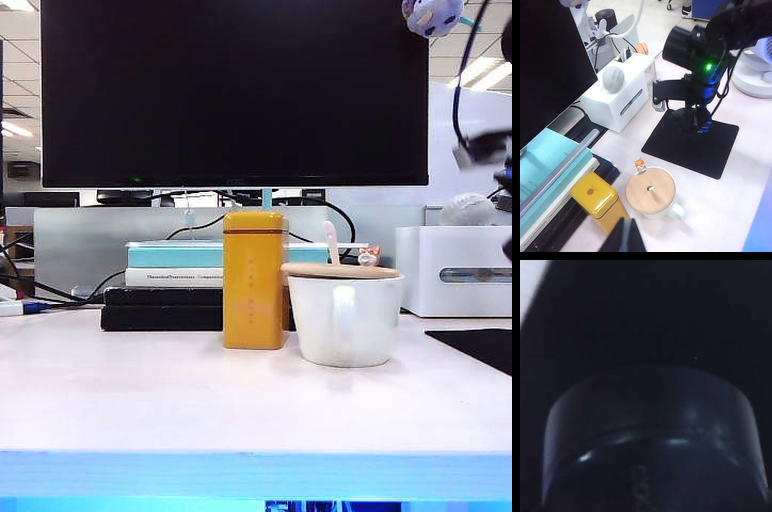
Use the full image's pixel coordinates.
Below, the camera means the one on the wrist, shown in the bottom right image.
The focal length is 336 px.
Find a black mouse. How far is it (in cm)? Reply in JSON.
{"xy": [651, 459], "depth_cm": 7.7}
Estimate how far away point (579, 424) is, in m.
0.083
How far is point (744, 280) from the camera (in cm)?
18.4
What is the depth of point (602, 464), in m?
0.076
